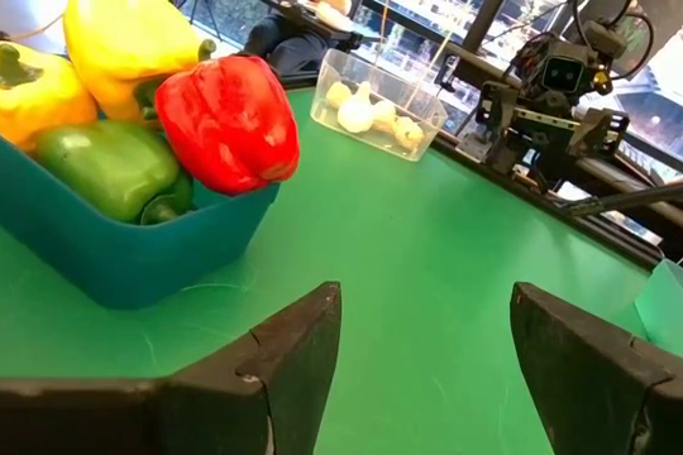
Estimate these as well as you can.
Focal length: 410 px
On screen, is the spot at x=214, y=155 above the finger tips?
yes
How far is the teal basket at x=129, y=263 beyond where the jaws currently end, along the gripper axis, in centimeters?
9.7 cm
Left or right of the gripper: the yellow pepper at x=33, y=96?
left
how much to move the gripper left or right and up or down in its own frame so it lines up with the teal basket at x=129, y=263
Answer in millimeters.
144 mm left / 33 mm down
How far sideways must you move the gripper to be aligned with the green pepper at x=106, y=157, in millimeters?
165 mm left
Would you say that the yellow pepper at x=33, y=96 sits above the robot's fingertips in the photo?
yes
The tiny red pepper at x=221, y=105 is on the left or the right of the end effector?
left
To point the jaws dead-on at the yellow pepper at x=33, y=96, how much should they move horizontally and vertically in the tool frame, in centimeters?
20.5 cm left / 4.9 cm up
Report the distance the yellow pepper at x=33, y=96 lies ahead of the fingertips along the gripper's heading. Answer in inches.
5.5 in
